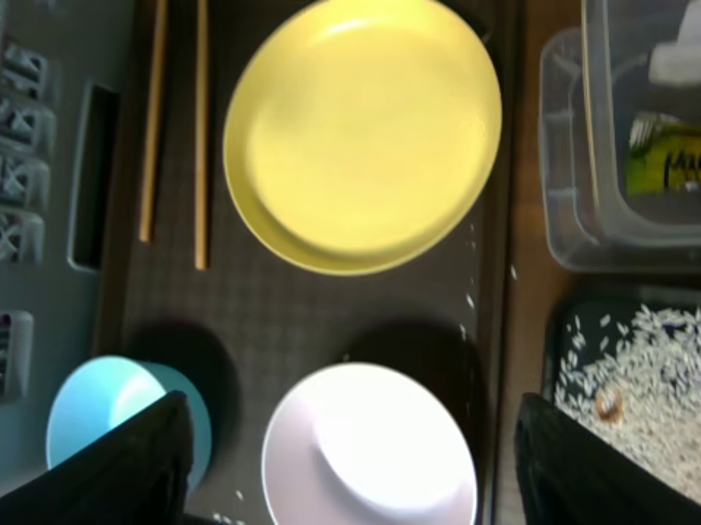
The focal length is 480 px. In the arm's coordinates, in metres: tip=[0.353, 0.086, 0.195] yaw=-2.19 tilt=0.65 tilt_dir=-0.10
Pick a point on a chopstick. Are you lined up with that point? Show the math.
Chopstick: pixel (158, 51)
Spot straight below the gripper: (467, 358)
Offset right in the picture ~ -0.232 m
Offset up in the picture ~ 0.233 m
Picture right, in the arm's axes = (cos(yaw), sin(yaw)) = (cos(-2.19), sin(-2.19)) = (-0.580, -0.814)
Picture up, in the arm's axes = (-sin(yaw), cos(yaw)) = (0.814, -0.580)
Move = offset right * picture right + offset up * picture up = -0.232 * (-0.580, -0.814) + 0.233 * (0.814, -0.580) = (0.324, 0.054) m
Goal = tip + move = (0.353, 0.086) + (0.324, 0.054) = (0.677, 0.140) m
Length of the move = sqrt(0.324**2 + 0.054**2) = 0.328 m
Lined up (within 0.02 m)? 0.328 >= 0.02, so no
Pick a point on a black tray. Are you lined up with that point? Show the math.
Black tray: pixel (253, 321)
Spot straight below the gripper: (467, 358)
Offset right in the picture ~ -0.147 m
Offset up in the picture ~ 0.020 m
Picture right, in the arm's axes = (cos(yaw), sin(yaw)) = (cos(-2.19), sin(-2.19)) = (-0.580, -0.814)
Picture up, in the arm's axes = (-sin(yaw), cos(yaw)) = (0.814, -0.580)
Move = offset right * picture right + offset up * picture up = -0.147 * (-0.580, -0.814) + 0.020 * (0.814, -0.580) = (0.102, 0.108) m
Goal = tip + move = (0.353, 0.086) + (0.102, 0.108) = (0.455, 0.194) m
Length of the move = sqrt(0.102**2 + 0.108**2) = 0.149 m
Lined up (within 0.02 m)? 0.149 >= 0.02, so no
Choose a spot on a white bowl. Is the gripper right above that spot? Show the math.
White bowl: pixel (367, 460)
Spot straight below the gripper: (467, 358)
Offset right in the picture ~ -0.062 m
Offset up in the picture ~ -0.064 m
Picture right, in the arm's axes = (cos(yaw), sin(yaw)) = (cos(-2.19), sin(-2.19)) = (-0.580, -0.814)
Picture up, in the arm's axes = (-sin(yaw), cos(yaw)) = (0.814, -0.580)
Move = offset right * picture right + offset up * picture up = -0.062 * (-0.580, -0.814) + (-0.064) * (0.814, -0.580) = (-0.016, 0.088) m
Goal = tip + move = (0.353, 0.086) + (-0.016, 0.088) = (0.337, 0.174) m
Length of the move = sqrt((-0.016)**2 + 0.088**2) = 0.089 m
Lined up (within 0.02 m)? 0.089 >= 0.02, so no
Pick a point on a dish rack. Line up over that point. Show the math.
Dish rack: pixel (3, 66)
Spot straight below the gripper: (467, 358)
Offset right in the picture ~ -0.289 m
Offset up in the picture ~ 0.190 m
Picture right, in the arm's axes = (cos(yaw), sin(yaw)) = (cos(-2.19), sin(-2.19)) = (-0.580, -0.814)
Picture up, in the arm's axes = (-sin(yaw), cos(yaw)) = (0.814, -0.580)
Move = offset right * picture right + offset up * picture up = -0.289 * (-0.580, -0.814) + 0.190 * (0.814, -0.580) = (0.322, 0.125) m
Goal = tip + move = (0.353, 0.086) + (0.322, 0.125) = (0.675, 0.211) m
Length of the move = sqrt(0.322**2 + 0.125**2) = 0.345 m
Lined up before the move (within 0.02 m)? 0.345 >= 0.02, so no
